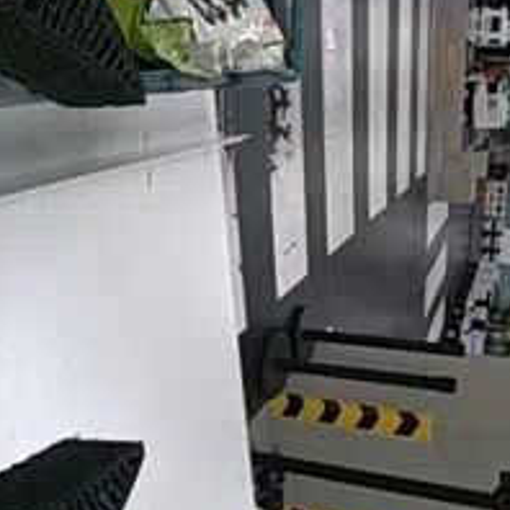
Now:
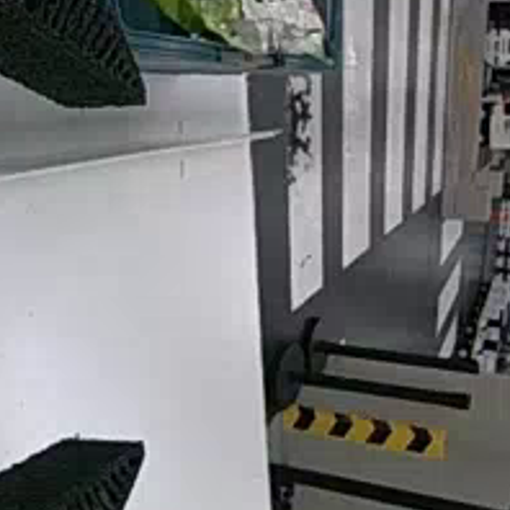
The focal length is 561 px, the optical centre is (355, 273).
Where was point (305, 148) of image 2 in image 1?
[285, 135]
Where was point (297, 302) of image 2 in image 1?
[282, 291]
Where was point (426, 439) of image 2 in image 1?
[413, 423]
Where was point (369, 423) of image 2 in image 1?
[357, 409]
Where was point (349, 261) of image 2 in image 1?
[333, 248]
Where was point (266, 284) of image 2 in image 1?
[250, 272]
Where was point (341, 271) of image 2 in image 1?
[326, 259]
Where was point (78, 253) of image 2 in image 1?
[44, 273]
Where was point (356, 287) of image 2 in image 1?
[343, 273]
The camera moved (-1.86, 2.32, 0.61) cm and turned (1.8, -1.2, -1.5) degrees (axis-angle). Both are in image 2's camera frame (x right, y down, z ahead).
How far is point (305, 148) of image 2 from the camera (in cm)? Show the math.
Same point in image 1: (285, 135)
Lens distortion: small
Corrected for the turn = (285, 135) rotated by (-1.8, 1.2, 1.5) degrees = (301, 152)
Parallax in x = 301 - 305 = -4 px, too small to triangulate
Depth ~ 270.0 cm
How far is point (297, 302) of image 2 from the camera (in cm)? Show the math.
Same point in image 1: (282, 291)
Lens distortion: small
Corrected for the turn = (282, 291) rotated by (-1.8, 1.2, 1.5) degrees = (293, 307)
Parallax in y = 307 - 302 = 5 px, too small to triangulate
Depth ~ 280.9 cm
